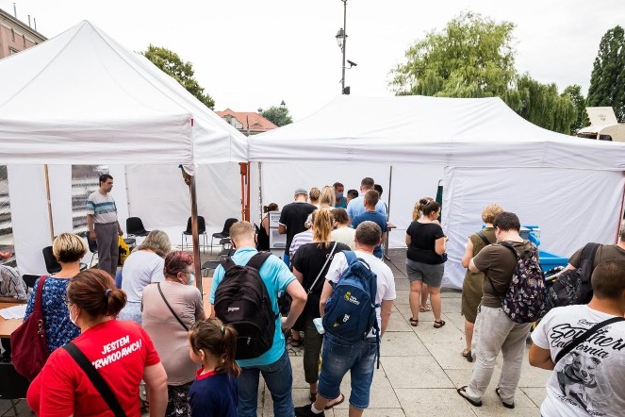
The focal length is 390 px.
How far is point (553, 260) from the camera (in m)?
4.664
